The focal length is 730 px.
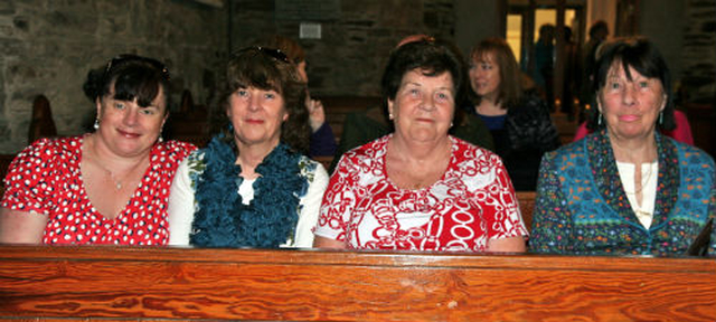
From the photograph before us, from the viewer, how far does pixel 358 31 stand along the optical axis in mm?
10188

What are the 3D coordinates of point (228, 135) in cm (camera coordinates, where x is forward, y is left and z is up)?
(255, 45, 9)

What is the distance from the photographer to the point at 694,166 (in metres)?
2.39

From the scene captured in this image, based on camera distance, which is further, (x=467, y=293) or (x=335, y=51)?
(x=335, y=51)

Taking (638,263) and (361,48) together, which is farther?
(361,48)

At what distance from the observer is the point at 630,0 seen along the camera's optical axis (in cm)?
1021

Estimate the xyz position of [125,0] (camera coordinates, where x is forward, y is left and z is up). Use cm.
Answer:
(576, 184, 127)

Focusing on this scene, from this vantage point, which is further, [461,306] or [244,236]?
[244,236]

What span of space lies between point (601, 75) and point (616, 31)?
875cm

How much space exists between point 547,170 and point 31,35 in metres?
3.34

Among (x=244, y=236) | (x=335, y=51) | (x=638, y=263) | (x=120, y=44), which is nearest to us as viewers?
(x=638, y=263)

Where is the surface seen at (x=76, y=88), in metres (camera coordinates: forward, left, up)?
(4.98, 1.93, 0.50)

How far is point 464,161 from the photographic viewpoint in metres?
2.33

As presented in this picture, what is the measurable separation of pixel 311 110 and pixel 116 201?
5.80ft

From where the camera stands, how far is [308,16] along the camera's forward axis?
32.7 feet

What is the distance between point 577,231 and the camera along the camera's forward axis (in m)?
2.36

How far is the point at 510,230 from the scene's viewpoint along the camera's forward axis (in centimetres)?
223

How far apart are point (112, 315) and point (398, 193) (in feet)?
3.02

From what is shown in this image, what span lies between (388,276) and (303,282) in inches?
8.1

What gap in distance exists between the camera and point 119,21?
222 inches

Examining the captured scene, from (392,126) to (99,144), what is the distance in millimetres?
1067

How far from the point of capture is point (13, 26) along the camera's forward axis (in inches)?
165

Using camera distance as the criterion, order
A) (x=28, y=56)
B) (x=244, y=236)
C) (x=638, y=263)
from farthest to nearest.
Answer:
(x=28, y=56), (x=244, y=236), (x=638, y=263)
